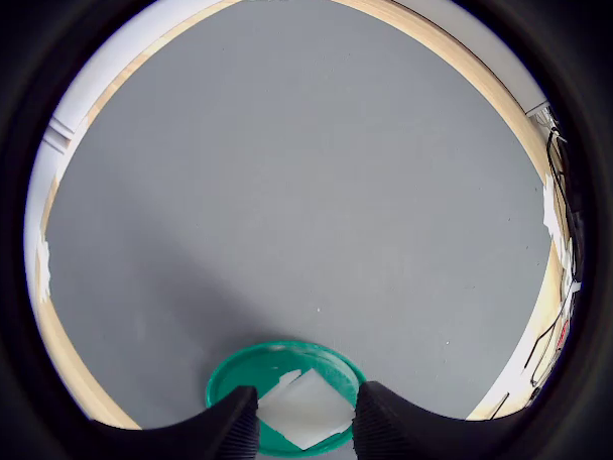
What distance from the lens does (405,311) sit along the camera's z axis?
12.9 centimetres

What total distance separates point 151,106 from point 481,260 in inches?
8.90

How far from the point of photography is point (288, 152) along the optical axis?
0.135 meters

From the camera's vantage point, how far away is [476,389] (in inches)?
4.94

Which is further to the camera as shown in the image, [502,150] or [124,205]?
[502,150]

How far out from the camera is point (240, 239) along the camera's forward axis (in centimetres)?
12.8

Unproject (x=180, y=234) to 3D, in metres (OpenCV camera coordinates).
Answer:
(-0.061, 0.002, 0.127)

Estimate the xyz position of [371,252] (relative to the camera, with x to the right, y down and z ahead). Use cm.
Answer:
(3.0, 1.0, 13.2)

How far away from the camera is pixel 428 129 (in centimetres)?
14.3

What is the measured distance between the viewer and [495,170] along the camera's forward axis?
14.5 centimetres

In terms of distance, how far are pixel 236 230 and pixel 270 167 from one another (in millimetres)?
34

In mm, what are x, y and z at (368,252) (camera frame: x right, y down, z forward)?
(29, 10, 132)

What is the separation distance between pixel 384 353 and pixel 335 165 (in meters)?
0.097

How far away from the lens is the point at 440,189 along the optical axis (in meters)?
0.139

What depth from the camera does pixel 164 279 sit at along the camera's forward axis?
0.405 feet

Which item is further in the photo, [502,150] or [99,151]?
[502,150]

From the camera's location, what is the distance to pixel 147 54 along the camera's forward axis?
14.0cm

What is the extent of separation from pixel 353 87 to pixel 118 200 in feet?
0.498

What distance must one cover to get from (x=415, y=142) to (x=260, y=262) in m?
0.104

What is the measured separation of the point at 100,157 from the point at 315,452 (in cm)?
23.6
